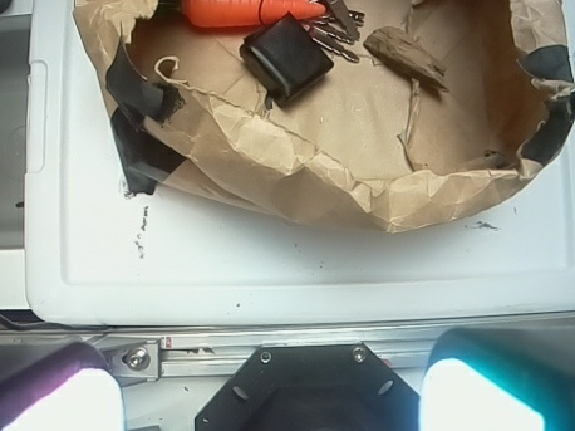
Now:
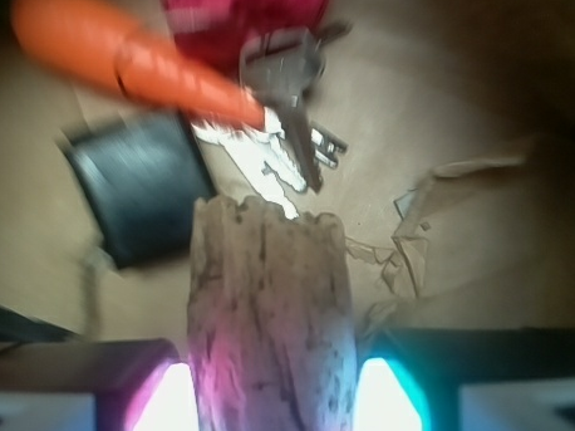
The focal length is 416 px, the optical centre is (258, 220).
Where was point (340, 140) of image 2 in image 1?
[360, 11]
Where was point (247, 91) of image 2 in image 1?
[312, 0]
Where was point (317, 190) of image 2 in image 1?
[358, 39]
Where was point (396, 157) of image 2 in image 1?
[388, 10]
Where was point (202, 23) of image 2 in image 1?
out of view
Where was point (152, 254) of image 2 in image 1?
[305, 83]
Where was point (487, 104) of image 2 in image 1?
out of view
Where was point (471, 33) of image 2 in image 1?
out of view
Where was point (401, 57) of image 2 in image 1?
out of view
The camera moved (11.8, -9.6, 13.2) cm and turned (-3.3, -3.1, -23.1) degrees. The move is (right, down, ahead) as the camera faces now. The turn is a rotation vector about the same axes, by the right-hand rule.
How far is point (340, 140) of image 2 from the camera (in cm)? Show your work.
Same point in image 1: (360, 11)
Lens distortion: small
Without the rotation = (360, 11) rotated by (3.3, 3.1, 23.1) degrees = (470, 41)
Parallax in x = 470 - 340 = 130 px
Pixels from centre = 470 - 258 = 212 px
Depth = (focal length * move right - pixels from centre * move ahead) / parallax = (416 * 11.8 - 212 * 13.2) / 130 = (4908.8 - 2798.4) / 130 = 2110.4 / 130 = 16.2 cm
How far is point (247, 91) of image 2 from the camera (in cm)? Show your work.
Same point in image 1: (312, 0)
Lens distortion: small
Without the rotation = (312, 0) rotated by (3.3, 3.1, 23.1) degrees = (428, 11)
Parallax in x = 428 - 247 = 181 px
Pixels from centre = 428 - 258 = 170 px
Depth = (focal length * move right - pixels from centre * move ahead) / parallax = (416 * 11.8 - 170 * 13.2) / 181 = (4908.8 - 2244) / 181 = 2664.8 / 181 = 14.7 cm
